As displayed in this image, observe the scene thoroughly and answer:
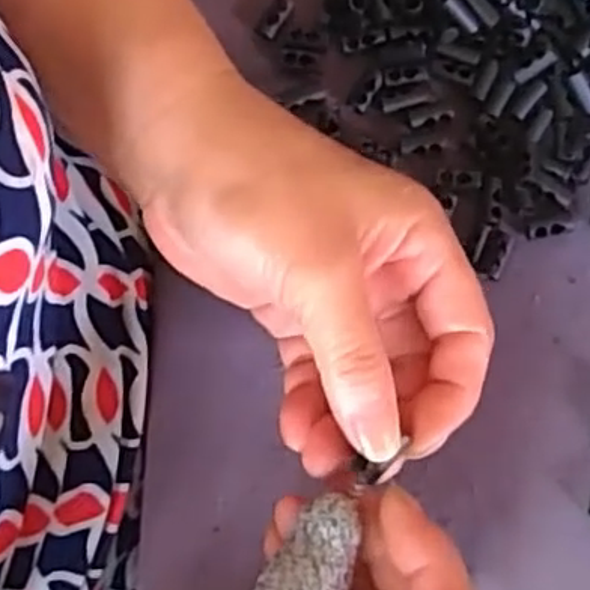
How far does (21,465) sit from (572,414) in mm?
188

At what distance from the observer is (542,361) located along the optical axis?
32.1cm

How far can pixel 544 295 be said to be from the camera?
32.2 cm

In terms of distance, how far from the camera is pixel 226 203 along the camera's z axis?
243mm

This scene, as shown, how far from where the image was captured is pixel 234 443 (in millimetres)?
332

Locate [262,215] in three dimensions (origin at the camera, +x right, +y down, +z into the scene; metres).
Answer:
(-0.009, -0.023, 0.243)

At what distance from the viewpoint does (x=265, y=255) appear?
0.803ft

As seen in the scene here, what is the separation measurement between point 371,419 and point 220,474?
0.310 feet

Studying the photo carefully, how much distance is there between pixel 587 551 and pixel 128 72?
225mm

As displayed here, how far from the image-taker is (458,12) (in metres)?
0.314

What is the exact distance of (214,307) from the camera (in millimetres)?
334

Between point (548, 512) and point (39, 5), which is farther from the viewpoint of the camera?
point (548, 512)

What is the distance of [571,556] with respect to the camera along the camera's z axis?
309mm

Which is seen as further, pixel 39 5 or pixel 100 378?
pixel 100 378

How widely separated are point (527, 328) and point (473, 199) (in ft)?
0.174

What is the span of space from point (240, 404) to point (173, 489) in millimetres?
38

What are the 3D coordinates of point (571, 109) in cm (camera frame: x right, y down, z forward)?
(10.8, -7.2, 31.8)

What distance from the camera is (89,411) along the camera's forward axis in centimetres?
31.6

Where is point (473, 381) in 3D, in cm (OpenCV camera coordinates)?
(5.6, 2.6, 26.7)

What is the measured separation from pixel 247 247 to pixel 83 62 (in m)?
0.080
